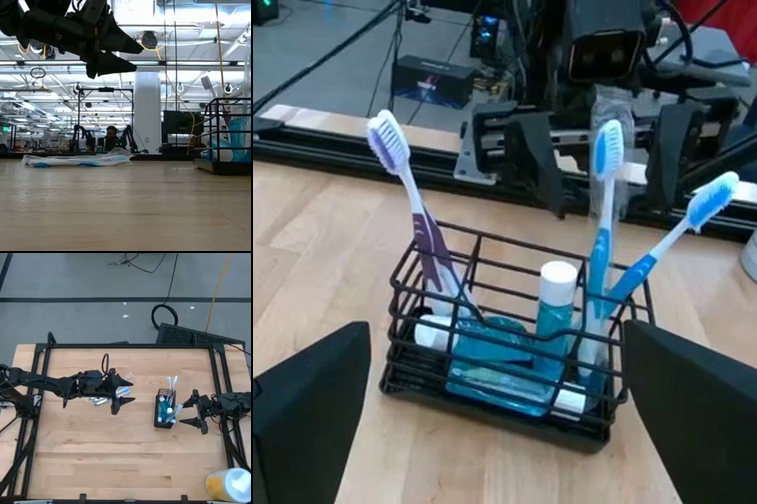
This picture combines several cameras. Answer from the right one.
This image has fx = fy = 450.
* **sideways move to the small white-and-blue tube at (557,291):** right 55 mm
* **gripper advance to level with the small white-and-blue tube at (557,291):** 161 mm
